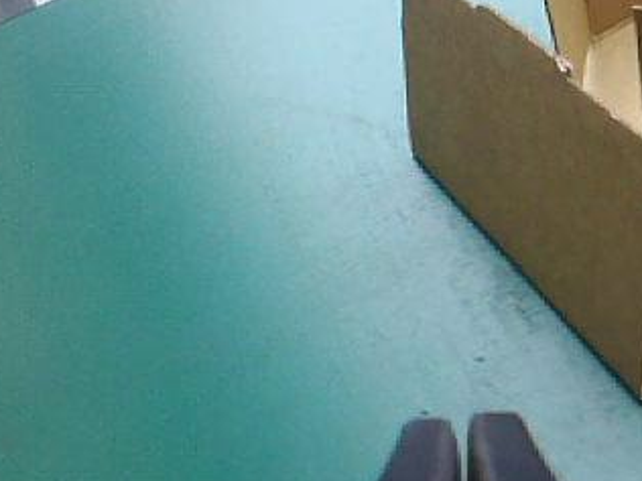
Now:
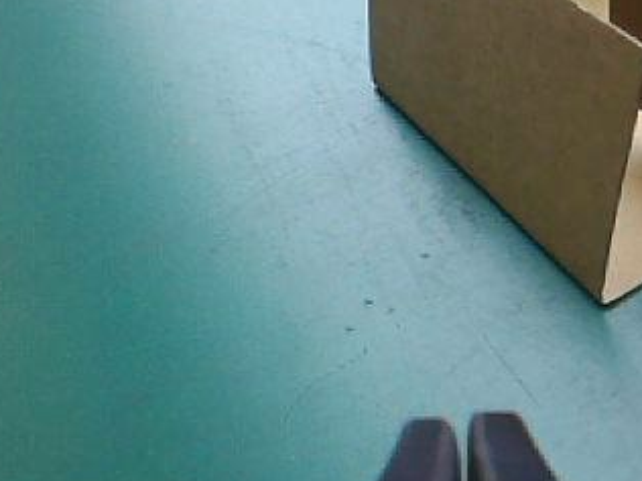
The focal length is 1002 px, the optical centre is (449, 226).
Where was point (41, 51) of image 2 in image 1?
[91, 126]
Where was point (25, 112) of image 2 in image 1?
[78, 192]
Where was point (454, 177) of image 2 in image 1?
[501, 260]
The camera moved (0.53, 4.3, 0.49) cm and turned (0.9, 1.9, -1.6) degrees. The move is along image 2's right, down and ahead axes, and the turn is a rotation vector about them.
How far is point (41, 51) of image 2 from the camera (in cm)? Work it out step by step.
Same point in image 1: (91, 126)
Lens distortion: small
With the camera's turn undone = (91, 126) rotated by (-0.9, -1.9, 1.6) degrees = (56, 130)
Parallax in y = 130 − 51 = 79 px
Pixels from centre = 130 − 226 = -96 px
Depth = (focal length × move down − pixels from centre × move ahead) / parallax = (1002 × 4.3 − (-96) × 0.49) / 79 = (4308.6 − (-47.04)) / 79 = 4355.64 / 79 = 55.1 cm
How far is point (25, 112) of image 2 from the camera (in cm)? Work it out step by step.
Same point in image 1: (78, 192)
Lens distortion: small
With the camera's turn undone = (78, 192) rotated by (-0.9, -1.9, 1.6) degrees = (41, 196)
Parallax in y = 196 − 112 = 84 px
Pixels from centre = 196 − 226 = -30 px
Depth = (focal length × move down − pixels from centre × move ahead) / parallax = (1002 × 4.3 − (-30) × 0.49) / 84 = (4308.6 − (-14.7)) / 84 = 4323.3 / 84 = 51.5 cm
